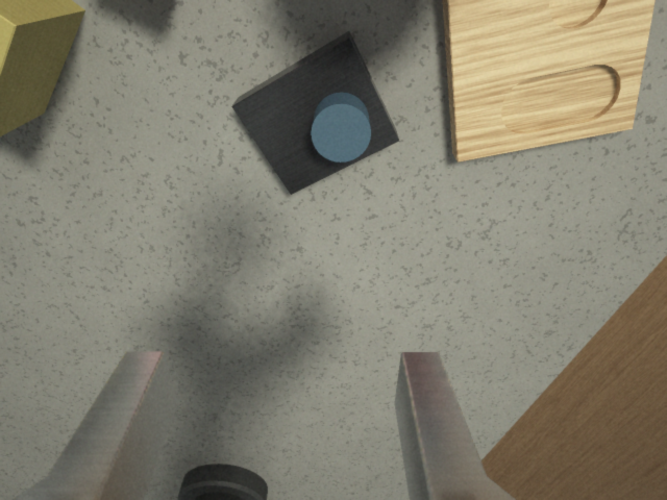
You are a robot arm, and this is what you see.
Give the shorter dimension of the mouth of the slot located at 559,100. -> 3 centimetres
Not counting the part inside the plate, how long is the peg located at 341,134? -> 2 centimetres
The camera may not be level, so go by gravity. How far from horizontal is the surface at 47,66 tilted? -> 90°
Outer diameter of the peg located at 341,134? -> 3 centimetres
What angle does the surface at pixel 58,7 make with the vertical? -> 0°
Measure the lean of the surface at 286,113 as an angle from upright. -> 90°
